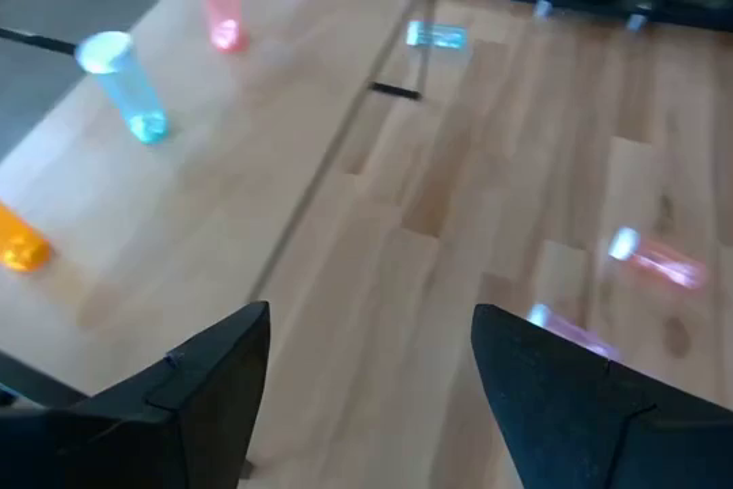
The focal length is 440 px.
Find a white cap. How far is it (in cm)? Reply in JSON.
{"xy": [102, 53], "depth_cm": 22.7}
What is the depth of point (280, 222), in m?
0.24
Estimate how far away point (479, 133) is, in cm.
45.6
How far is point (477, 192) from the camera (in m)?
0.42
